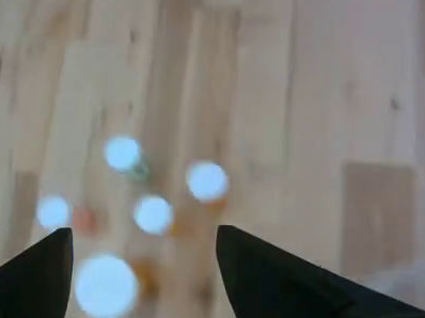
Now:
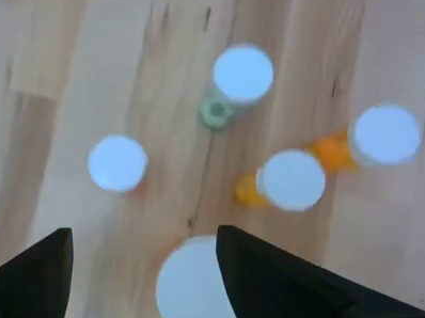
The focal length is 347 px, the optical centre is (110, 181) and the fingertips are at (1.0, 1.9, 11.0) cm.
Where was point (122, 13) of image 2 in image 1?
[76, 112]
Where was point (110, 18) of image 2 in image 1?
[69, 116]
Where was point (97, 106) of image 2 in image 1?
[64, 174]
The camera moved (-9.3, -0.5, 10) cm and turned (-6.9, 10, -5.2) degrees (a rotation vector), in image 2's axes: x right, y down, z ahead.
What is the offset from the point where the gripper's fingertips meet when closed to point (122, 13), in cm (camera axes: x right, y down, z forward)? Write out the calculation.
In image 1: (76, 112)
Lens distortion: small
With the camera's turn undone = (76, 112) rotated by (6.9, -10, 5.2) degrees = (20, 58)
Disparity in x = 20 - 122 = -102 px
Pixels from centre = 20 - 110 = -90 px
Depth = (focal length * move right - pixels from centre * move ahead) / disparity = (347 * (-9.3) - (-90) * 10) / (-102) = (-3227.1 - (-900)) / (-102) = -2327.1 / (-102) = 22.8 cm
Right of the camera ≈ 0.8 cm
Down from the camera ≈ -11.2 cm
From the fingertips = (right, down, depth) - fingertips = (0.8, -11.2, 22.8) - (1.0, 1.9, 11.0) = (-0.2, -13.1, 11.8) cm
Between the fingers? no
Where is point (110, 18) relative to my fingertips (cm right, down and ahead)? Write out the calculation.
In image 1: (69, 116)
Lens distortion: small
With the camera's turn undone = (69, 116) rotated by (6.9, -10, 5.2) degrees = (12, 62)
Disparity in x = 12 - 110 = -98 px
Pixels from centre = 12 - 110 = -98 px
Depth = (focal length * move right - pixels from centre * move ahead) / disparity = (347 * (-9.3) - (-98) * 10) / (-98) = (-3227.1 - (-980)) / (-98) = -2247.1 / (-98) = 22.9 cm
Right of the camera = (x - centre x) * depth / focal length = (110 - 110) * 22.9 / 347 = 0.0 cm
Down from the camera = (y - centre y) * depth / focal length = (18 - 181) * 22.9 / 347 = -10.8 cm
From the fingertips = (right, down, depth) - fingertips = (0.0, -10.8, 22.9) - (1.0, 1.9, 11.0) = (-1.0, -12.7, 11.9) cm
Between the fingers? no
